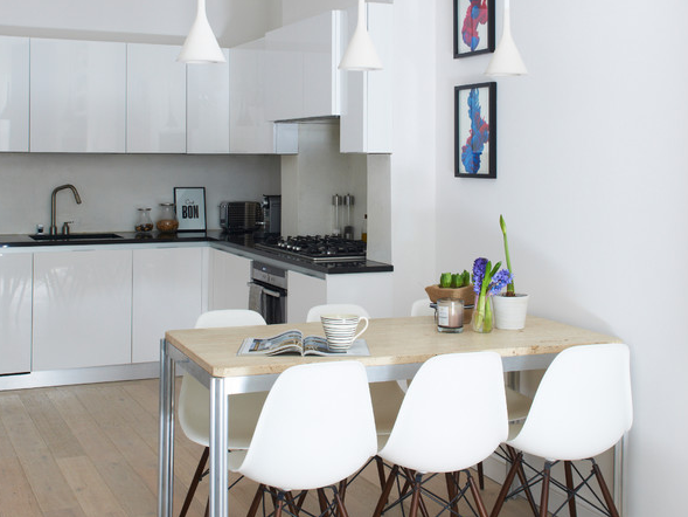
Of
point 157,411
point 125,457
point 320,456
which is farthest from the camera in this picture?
point 157,411

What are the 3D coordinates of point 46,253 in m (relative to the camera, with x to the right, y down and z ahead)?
(-1.84, -0.03, 5.87)

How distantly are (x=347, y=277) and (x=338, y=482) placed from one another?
177 centimetres

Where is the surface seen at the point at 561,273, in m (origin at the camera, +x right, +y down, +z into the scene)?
(0.88, 0.06, 3.77)

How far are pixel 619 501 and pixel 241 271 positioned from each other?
2964 mm

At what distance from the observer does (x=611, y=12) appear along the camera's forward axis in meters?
3.38

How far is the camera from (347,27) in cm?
472

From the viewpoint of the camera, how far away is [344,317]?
10.3 feet

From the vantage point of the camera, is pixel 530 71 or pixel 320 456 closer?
pixel 320 456

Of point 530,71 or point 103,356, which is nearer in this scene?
point 530,71

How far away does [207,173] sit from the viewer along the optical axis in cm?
692

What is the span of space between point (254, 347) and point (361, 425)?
463 mm

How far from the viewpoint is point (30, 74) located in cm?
593

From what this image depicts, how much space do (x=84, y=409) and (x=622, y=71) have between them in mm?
3575

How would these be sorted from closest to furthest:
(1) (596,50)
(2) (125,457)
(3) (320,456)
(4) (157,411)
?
(3) (320,456) → (1) (596,50) → (2) (125,457) → (4) (157,411)

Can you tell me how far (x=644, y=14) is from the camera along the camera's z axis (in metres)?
3.22

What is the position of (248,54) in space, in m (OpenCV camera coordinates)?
(-0.62, -1.31, 6.03)

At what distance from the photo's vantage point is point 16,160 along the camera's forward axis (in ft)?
21.0

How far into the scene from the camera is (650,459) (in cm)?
334

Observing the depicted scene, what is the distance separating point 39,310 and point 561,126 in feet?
11.8

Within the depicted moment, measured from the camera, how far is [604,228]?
349 cm

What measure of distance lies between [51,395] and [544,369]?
10.9ft
